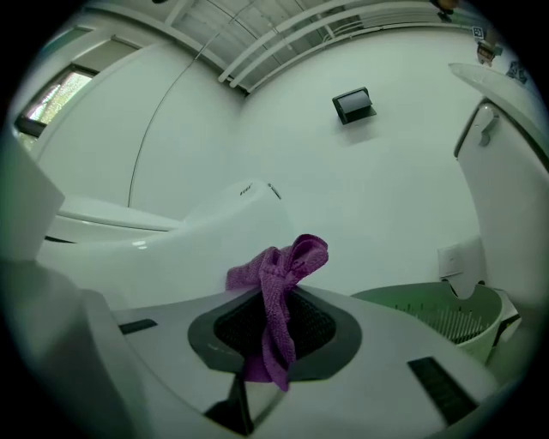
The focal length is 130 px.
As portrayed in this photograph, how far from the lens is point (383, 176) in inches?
14.98

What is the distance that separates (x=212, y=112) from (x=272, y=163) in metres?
1.111

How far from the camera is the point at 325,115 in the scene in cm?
58.5

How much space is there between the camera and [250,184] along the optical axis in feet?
0.955

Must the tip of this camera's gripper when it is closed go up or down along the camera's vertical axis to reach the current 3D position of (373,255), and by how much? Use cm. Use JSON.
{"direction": "down", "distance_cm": 6.0}

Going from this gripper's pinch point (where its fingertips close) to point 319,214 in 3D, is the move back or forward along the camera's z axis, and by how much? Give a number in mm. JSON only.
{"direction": "forward", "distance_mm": 410}

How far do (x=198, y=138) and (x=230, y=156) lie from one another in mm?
353

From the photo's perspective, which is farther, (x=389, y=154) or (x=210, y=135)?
(x=210, y=135)

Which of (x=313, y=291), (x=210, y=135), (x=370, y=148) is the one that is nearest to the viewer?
(x=313, y=291)

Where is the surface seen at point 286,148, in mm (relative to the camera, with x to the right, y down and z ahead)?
(63, -433, 717)

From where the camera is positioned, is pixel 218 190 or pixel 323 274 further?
pixel 218 190

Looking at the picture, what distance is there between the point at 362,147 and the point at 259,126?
0.926 metres

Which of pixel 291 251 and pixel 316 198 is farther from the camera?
pixel 316 198

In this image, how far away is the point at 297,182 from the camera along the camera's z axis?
623 mm

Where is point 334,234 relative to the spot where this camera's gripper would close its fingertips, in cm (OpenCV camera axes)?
(22.6, -0.1, 35.2)

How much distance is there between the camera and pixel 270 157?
31.26 inches

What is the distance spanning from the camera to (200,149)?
37.99 inches

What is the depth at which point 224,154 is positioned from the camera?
1.178 m

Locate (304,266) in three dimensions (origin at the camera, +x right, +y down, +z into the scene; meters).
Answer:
(0.022, 0.036, 0.097)

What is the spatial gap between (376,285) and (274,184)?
658 millimetres

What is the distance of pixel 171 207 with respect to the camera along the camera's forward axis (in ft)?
2.466

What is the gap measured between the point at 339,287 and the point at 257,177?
0.764m

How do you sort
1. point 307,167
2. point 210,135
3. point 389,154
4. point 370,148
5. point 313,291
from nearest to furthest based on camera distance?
point 313,291 < point 389,154 < point 370,148 < point 307,167 < point 210,135

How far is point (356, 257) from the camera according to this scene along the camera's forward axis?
39.2 centimetres

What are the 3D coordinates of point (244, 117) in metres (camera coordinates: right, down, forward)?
(-0.380, -1.252, 1.292)

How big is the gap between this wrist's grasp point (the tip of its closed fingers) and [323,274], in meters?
0.416
